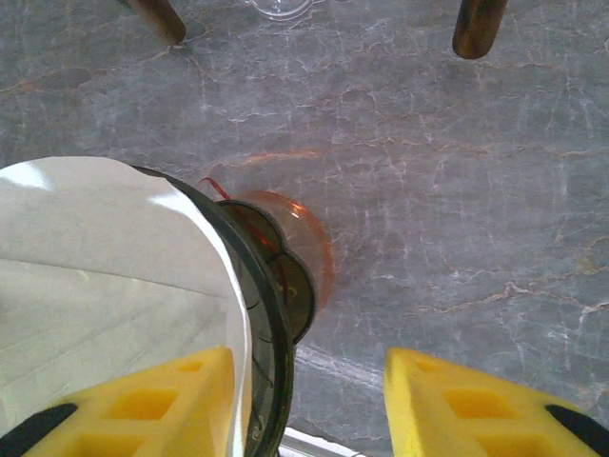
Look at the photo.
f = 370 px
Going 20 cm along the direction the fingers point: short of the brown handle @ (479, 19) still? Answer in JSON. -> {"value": false}
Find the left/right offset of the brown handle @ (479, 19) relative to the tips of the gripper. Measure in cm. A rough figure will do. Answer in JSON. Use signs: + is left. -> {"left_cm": -9}
